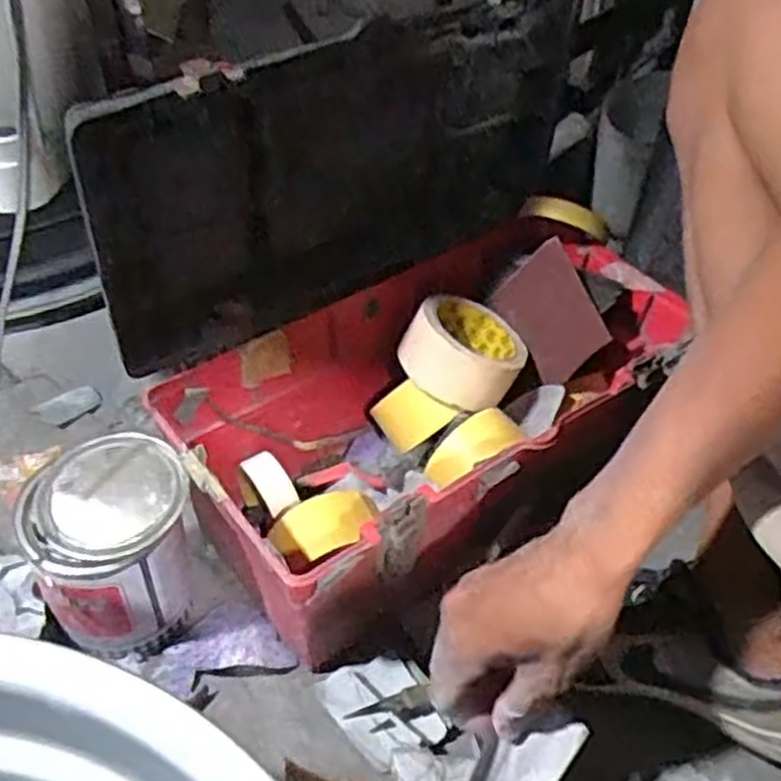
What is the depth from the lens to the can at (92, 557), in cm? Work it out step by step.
Edges: (105, 435), (105, 655)
Actual span across the line of sight ~ 15.8 cm
Span in pixels = 655 - 435 = 220 px
Focal length ~ 810 px
Distance = focal length * actual span / span in pixels = 810 * 15.8 / 220 = 58.2 cm
